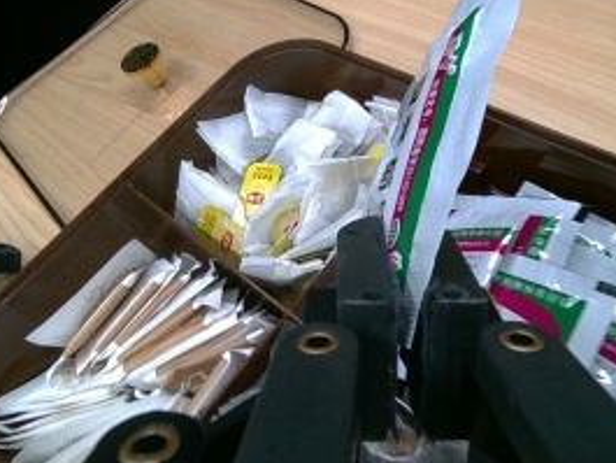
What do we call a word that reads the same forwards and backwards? A word that reads the same in both directions is called a palindrome.
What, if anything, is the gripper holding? A white packet with green and magenta stripes
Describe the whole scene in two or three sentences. A black gripper holds a striped white packet above a dark brown divided tray on a light wooden surface. The tray's compartments hold white pouches with yellow tags, thin brown-and-white paper-wrapped sticks, and more white packets with green and magenta markings. A small gold-colored knob sits on the wood at the upper left.
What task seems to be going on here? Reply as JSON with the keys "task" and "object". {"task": "picking up a packet from a divided tray or putting it in", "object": "white packet with green and magenta stripes"}
depth from camera for the small gold knob located at column 140, row 57
I need it in centimetres. Just the number. 39
